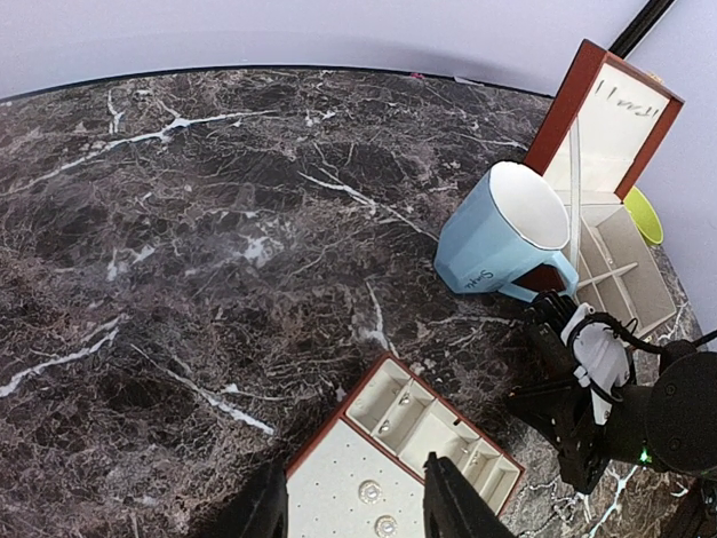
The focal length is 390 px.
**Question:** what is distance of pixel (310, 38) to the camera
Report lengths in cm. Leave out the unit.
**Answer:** 43.6

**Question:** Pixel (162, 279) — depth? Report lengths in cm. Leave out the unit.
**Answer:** 26.9

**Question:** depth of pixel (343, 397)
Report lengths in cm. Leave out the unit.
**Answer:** 27.7

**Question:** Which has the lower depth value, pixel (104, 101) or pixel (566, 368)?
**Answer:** pixel (566, 368)

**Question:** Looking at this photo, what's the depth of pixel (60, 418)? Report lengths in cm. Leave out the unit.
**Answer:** 19.7

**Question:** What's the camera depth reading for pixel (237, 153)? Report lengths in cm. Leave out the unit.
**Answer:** 34.5

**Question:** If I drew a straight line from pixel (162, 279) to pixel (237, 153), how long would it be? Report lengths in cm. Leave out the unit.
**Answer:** 14.3

